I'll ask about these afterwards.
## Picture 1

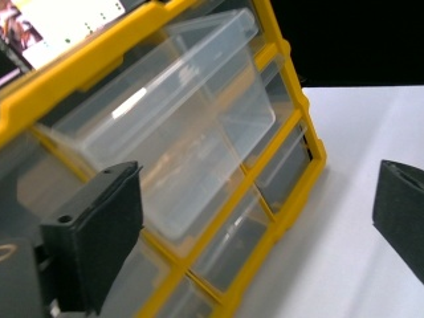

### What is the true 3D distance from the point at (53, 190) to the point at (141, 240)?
As the crow flies, the point at (53, 190) to the point at (141, 240) is 3 inches.

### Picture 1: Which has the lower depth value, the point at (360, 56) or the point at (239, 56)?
Comparing the point at (360, 56) and the point at (239, 56), the smaller distance from the camera belongs to the point at (239, 56).

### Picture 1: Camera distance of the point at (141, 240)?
Along the camera's viewing axis, the point at (141, 240) is 10 inches out.

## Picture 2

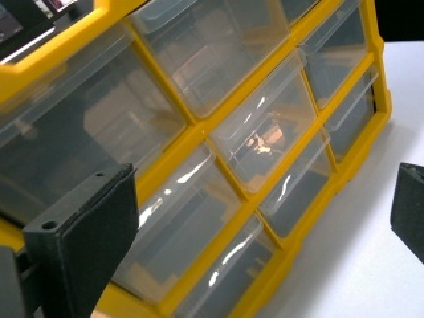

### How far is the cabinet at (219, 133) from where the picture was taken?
The depth of the cabinet at (219, 133) is 9 inches.

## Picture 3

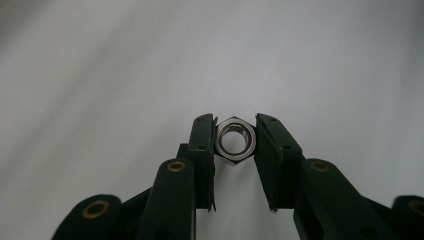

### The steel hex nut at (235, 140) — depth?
The steel hex nut at (235, 140) lies at roughly 5 inches from the camera.

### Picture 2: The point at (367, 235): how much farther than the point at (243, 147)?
Relative to the camera, the point at (367, 235) is deeper than the point at (243, 147) by 2 inches.

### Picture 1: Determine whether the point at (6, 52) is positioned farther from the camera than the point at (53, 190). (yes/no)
yes

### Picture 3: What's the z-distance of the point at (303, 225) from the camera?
Relative to the camera, the point at (303, 225) sits at a depth of 3 inches.

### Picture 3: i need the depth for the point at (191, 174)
The range from the camera to the point at (191, 174) is 3 inches.

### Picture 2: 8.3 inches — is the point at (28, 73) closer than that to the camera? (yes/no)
yes

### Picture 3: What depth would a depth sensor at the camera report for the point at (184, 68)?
Seen from the camera, the point at (184, 68) lies at a depth of 6 inches.

